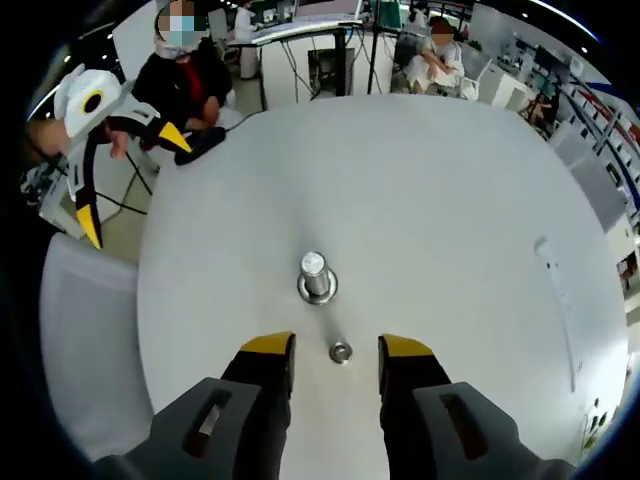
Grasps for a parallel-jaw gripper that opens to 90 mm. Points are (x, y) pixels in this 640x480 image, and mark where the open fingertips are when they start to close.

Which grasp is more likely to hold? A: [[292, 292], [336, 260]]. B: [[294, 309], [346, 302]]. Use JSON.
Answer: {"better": "A", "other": "slips"}

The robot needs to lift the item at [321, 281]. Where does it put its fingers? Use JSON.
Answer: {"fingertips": [[292, 281], [342, 276]]}

